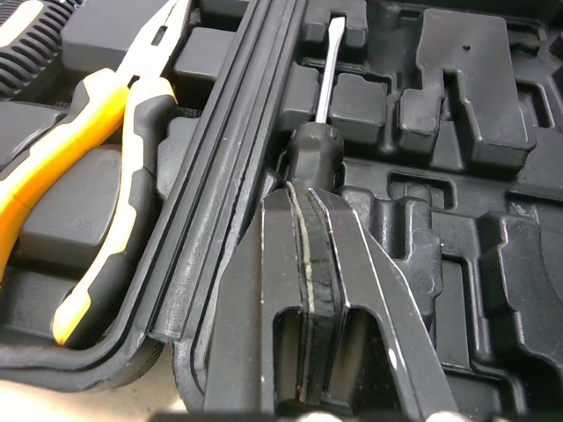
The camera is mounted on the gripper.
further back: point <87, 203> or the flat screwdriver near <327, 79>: The flat screwdriver near <327, 79>
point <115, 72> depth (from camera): 13.5 cm
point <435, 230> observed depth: 12.0 cm
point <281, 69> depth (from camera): 13.6 cm
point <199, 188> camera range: 10.7 cm
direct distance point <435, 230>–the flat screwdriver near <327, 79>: 7.5 cm
